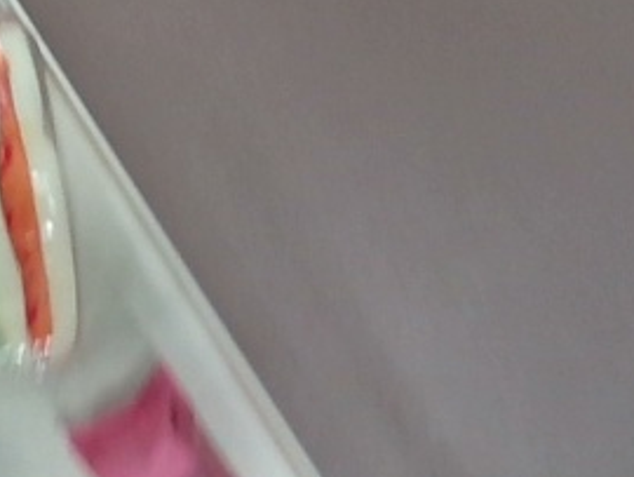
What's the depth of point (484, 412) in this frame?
39.5 cm

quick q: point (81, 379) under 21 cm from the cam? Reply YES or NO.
NO

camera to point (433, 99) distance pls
40.5 cm

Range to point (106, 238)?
38.7 cm

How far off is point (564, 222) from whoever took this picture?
40.5 cm

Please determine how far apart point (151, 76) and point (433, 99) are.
12.4 cm

